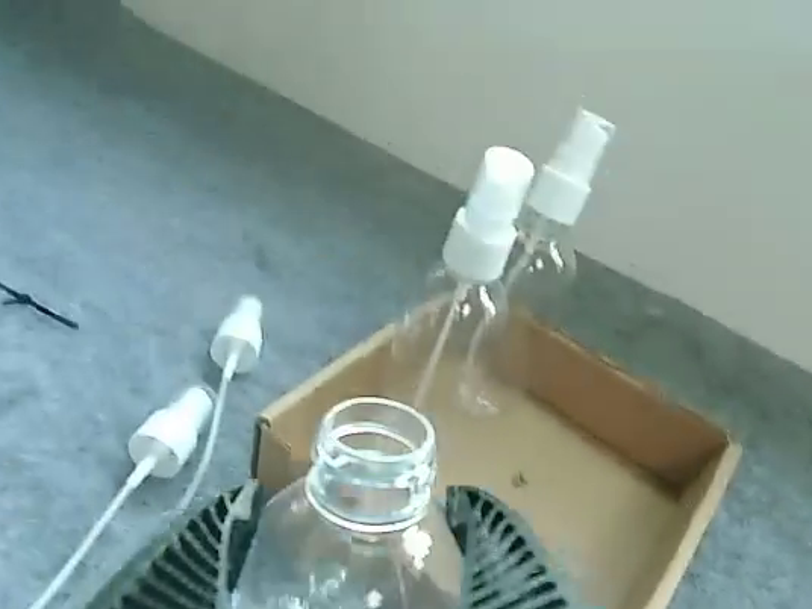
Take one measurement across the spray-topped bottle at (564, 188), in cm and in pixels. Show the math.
Physical span: about 8.4 cm
Opposite edges: (530, 311), (586, 111)
Span in pixels = sqrt((586 - 530)^2 + (311 - 111)^2) = 208 px
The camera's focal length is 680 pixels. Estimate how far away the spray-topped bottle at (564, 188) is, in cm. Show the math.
Depth = focal length * physical span / span in pixels = 680 * 8.4 / 208 = 27.5 cm
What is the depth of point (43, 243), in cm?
37.6
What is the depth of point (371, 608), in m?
0.11
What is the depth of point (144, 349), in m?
0.33
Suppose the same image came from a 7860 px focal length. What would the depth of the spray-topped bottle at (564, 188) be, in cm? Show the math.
Depth = focal length * physical span / span in pixels = 7860 * 8.4 / 208 = 317.4 cm
